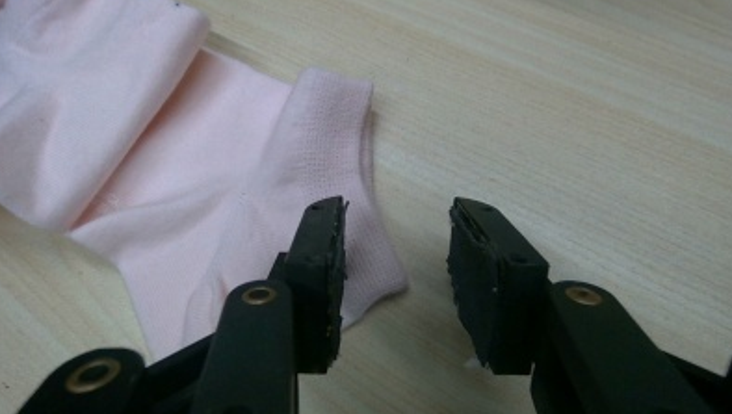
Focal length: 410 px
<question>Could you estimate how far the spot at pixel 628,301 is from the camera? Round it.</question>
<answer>Approx. 11cm</answer>
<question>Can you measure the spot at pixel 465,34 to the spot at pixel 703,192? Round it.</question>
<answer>Approx. 9cm</answer>
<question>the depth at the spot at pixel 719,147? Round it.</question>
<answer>Approx. 12cm</answer>
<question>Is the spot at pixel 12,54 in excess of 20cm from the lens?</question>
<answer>No</answer>
